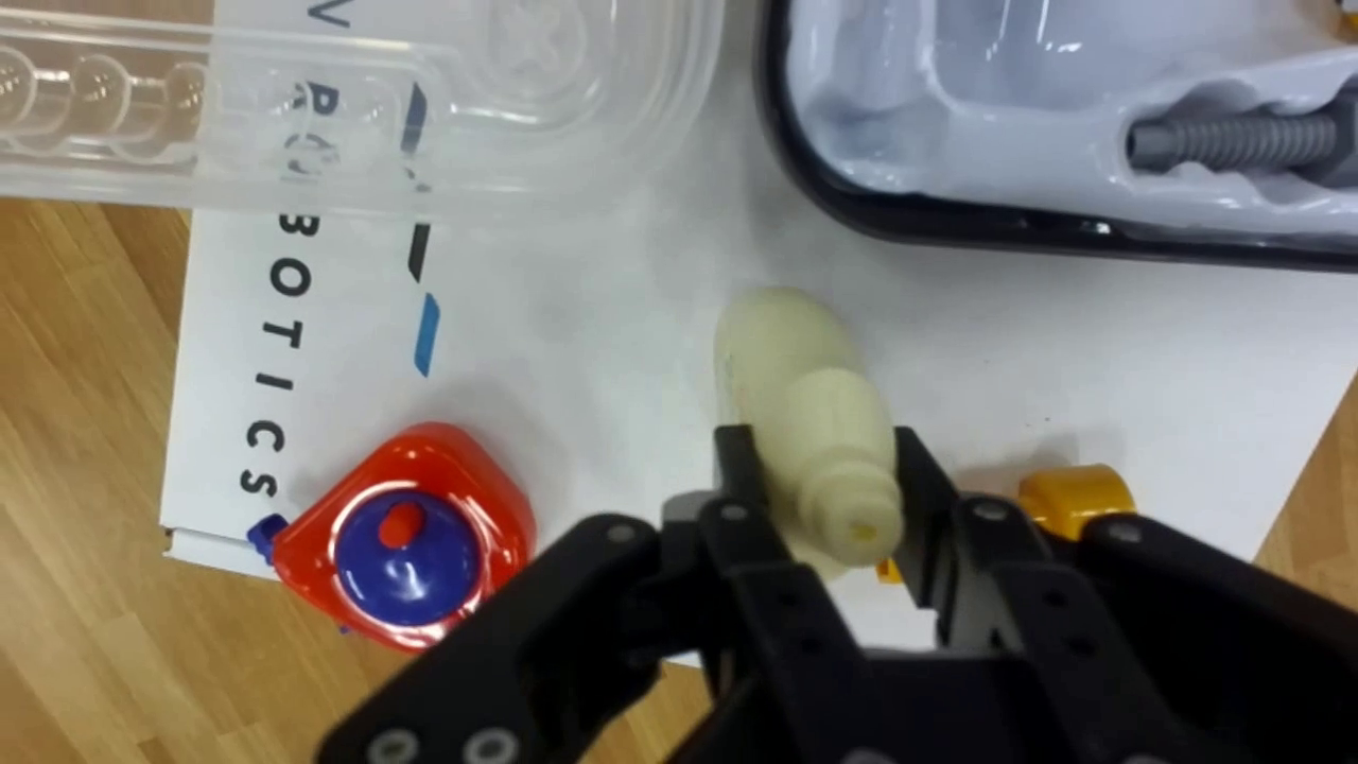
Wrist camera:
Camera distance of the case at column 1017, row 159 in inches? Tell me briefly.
Maybe 6.0 inches.
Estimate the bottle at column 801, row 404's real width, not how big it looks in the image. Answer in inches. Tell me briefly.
The bottle at column 801, row 404: about 1.1 inches.
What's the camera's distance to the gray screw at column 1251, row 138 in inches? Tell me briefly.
6.1 inches, roughly.
